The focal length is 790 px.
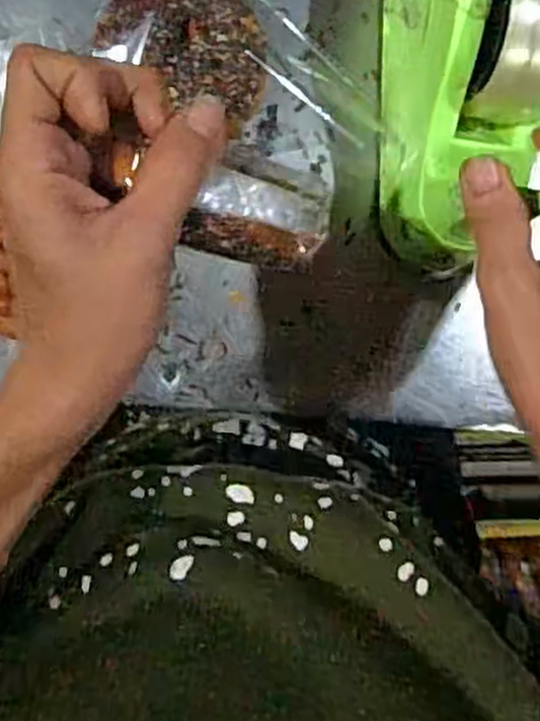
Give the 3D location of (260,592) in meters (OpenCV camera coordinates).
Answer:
(-0.005, 0.086, 0.346)

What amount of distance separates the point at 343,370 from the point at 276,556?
0.526 feet

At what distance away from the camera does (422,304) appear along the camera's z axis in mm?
483

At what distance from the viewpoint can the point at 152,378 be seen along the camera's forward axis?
47.7 cm

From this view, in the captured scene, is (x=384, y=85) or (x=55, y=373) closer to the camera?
(x=55, y=373)

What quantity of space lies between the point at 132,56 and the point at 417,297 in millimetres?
220

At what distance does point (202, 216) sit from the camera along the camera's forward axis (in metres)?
0.277

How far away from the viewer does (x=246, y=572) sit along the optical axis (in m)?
0.350

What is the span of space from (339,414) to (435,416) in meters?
0.055

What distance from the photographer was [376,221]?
474 mm

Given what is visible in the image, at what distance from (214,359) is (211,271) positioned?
0.051 m

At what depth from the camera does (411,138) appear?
421mm

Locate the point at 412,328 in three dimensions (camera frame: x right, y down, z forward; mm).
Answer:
(84, -23, 487)

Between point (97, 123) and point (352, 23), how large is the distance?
0.264 m

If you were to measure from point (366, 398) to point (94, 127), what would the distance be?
0.924 ft

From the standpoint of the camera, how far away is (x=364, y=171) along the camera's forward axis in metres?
0.466

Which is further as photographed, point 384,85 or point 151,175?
point 384,85

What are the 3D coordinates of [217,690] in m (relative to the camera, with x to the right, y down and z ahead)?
(-0.021, 0.114, 0.328)

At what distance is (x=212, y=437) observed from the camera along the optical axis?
1.433ft

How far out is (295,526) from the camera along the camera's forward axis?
36.1cm
